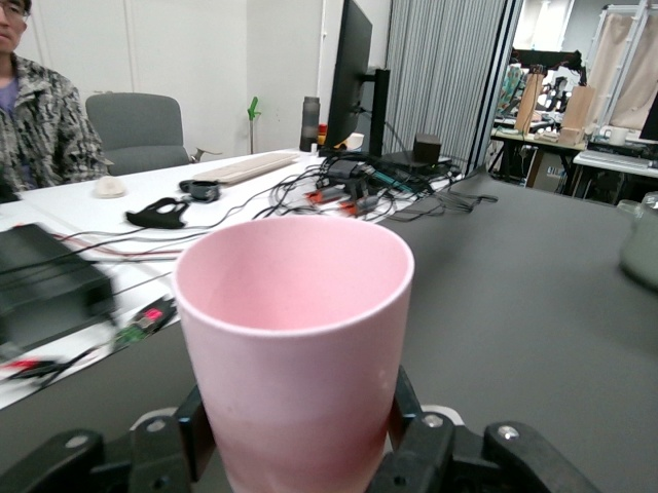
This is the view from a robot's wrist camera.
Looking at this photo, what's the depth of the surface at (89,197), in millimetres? 916 millimetres
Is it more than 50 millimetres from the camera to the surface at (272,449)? Yes
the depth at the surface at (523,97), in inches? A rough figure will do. 104 inches
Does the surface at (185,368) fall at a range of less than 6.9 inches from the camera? No
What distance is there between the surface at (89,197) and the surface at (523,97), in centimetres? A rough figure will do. 267 centimetres
